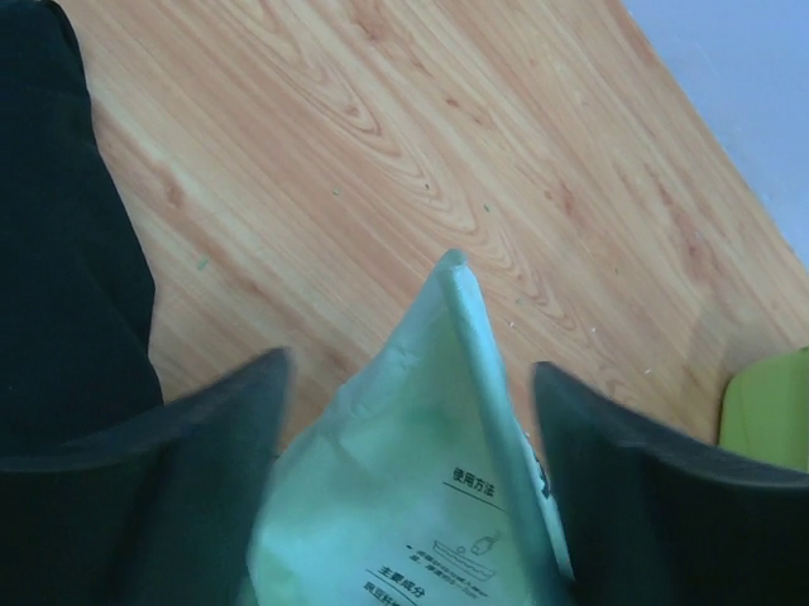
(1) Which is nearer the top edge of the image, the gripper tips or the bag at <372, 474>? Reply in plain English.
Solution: The gripper tips are closer to the top edge than the bag at <372, 474>.
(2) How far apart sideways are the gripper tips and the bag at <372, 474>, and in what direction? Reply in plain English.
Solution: Lining my fingers up with the bag at <372, 474> takes a sideways move of 0.4 in to the left.
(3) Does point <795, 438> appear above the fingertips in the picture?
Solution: No.
